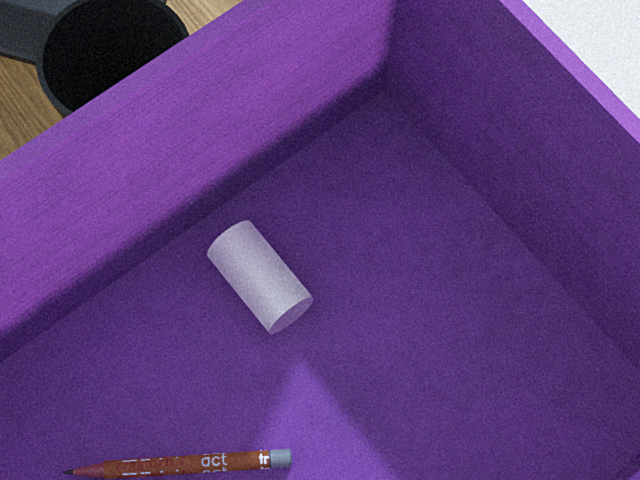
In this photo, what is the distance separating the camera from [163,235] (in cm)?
58.7

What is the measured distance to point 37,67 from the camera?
20.43 inches

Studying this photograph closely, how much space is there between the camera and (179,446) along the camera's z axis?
56.2cm

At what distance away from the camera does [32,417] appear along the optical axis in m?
0.57

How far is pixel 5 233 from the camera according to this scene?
0.47 metres

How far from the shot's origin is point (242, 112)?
1.739 feet

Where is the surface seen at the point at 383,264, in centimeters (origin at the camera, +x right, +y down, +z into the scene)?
(3.5, 1.3, 59.8)

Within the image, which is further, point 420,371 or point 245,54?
point 420,371

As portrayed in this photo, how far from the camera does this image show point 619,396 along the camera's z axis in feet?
1.88

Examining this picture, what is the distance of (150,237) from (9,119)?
0.407ft

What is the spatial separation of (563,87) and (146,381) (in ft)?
0.86

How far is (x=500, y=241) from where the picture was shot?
1.981 ft

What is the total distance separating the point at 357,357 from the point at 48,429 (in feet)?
0.54

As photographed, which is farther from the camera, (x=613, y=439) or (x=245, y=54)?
(x=613, y=439)

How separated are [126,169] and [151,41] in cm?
9.7

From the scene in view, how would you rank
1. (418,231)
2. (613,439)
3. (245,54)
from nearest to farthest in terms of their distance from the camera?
(245,54), (613,439), (418,231)

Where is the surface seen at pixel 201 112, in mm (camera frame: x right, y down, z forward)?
(-54, -59, 500)

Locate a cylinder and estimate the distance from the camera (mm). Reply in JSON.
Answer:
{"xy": [259, 276], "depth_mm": 564}
